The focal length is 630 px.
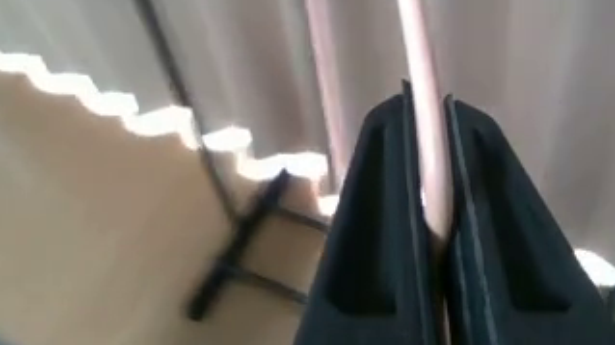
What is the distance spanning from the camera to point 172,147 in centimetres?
160.7

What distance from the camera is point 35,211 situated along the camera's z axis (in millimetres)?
1606

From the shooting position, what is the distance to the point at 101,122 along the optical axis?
1690 mm

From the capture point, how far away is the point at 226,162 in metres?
1.550

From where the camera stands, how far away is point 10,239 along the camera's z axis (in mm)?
1582

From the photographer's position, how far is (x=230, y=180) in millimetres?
1526

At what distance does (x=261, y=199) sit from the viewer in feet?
4.876

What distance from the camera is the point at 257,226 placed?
1.460 meters
